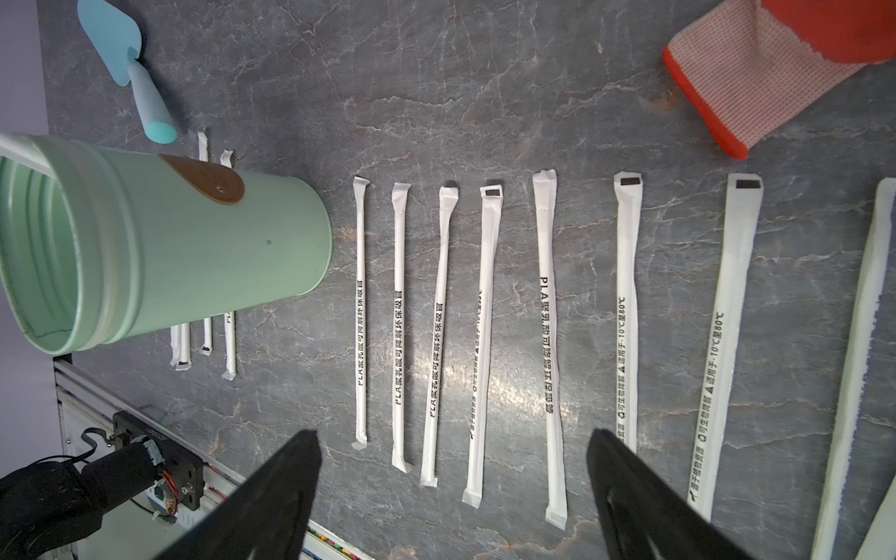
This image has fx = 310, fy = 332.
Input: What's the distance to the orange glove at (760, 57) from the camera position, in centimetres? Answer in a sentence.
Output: The camera is separated from the orange glove at (760, 57) by 15.7 cm.
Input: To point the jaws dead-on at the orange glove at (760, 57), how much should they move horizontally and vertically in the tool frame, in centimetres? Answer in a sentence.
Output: You point straight at the orange glove at (760, 57) after moving 15.4 cm right and 10.8 cm up.
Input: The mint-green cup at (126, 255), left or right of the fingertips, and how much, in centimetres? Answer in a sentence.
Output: The lateral move that lines the hand up with the mint-green cup at (126, 255) is 16.2 cm left.
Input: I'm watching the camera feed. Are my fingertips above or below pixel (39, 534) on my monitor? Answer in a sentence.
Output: The fingertips appear above pixel (39, 534) in the 2D image.
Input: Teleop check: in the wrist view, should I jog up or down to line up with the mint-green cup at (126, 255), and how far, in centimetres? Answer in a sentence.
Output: In the gripper's frame, the mint-green cup at (126, 255) sits relative to its pointing line, up or down, at 2.5 cm up.
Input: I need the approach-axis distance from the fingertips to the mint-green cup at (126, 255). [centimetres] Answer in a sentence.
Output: Only counting the approach direction, the mint-green cup at (126, 255) is forward of the fingertip plane by 7.8 cm.
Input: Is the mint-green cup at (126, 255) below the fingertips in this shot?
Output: No.
